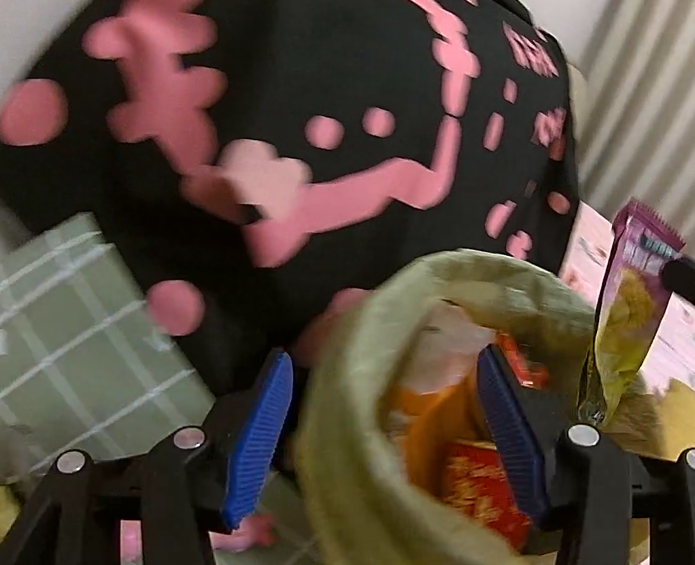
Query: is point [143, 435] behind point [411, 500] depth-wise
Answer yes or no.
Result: Yes
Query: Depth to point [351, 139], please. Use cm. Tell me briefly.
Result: It's roughly 25.7 centimeters from the lens.
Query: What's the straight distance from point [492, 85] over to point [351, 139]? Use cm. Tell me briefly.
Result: Approximately 22.6 centimeters.
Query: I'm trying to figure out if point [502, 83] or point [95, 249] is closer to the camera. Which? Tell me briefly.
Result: Point [95, 249], by the look of it.
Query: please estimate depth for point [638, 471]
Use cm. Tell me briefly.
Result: I'd say 6.4 centimeters.
